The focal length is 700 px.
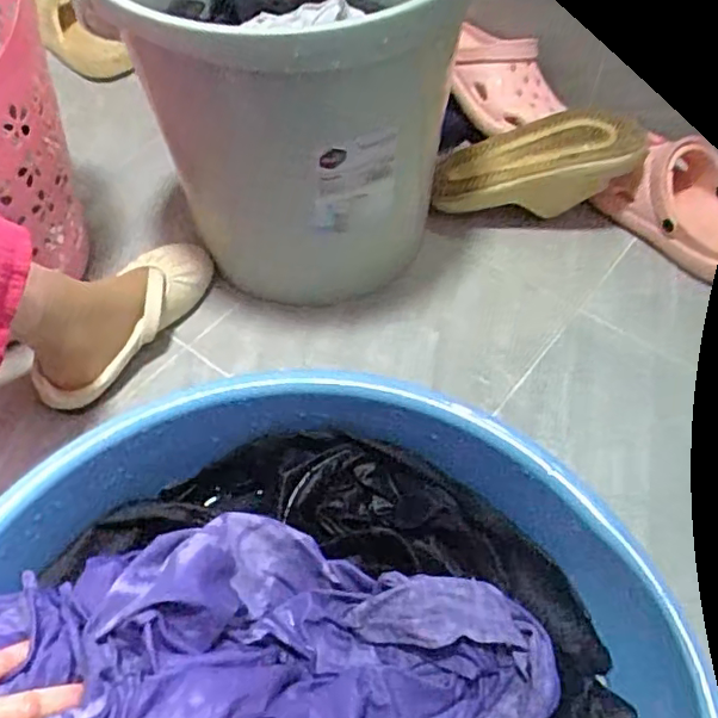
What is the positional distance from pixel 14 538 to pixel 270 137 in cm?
39.4

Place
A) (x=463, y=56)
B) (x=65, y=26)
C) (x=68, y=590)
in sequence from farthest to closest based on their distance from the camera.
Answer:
1. (x=65, y=26)
2. (x=463, y=56)
3. (x=68, y=590)

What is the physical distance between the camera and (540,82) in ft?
3.138

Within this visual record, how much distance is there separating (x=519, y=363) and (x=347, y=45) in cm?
38.2

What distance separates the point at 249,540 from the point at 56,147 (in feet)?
1.582

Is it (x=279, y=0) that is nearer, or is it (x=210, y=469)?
(x=210, y=469)

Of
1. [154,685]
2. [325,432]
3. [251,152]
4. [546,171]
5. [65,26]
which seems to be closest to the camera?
[154,685]

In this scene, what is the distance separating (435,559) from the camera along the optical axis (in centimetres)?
52.1

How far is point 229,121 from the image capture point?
2.044 ft

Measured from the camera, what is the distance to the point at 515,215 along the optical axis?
0.874m

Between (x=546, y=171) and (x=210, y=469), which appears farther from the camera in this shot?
(x=546, y=171)

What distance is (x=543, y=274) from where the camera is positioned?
842 millimetres

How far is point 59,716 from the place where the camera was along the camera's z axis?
381mm

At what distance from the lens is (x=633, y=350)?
751 millimetres

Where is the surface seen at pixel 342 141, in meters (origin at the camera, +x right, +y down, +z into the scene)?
(-0.014, -0.188, 0.602)

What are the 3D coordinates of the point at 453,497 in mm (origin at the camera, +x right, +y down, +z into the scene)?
(72, 105, 527)

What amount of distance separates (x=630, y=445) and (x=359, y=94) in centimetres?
41.5

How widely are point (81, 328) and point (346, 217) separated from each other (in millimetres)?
280

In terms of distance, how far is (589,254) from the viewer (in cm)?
85.9

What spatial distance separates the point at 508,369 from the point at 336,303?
0.207 meters

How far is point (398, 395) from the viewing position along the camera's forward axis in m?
0.514

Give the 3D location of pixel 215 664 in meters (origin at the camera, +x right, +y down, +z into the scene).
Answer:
(-0.085, 0.181, 0.411)
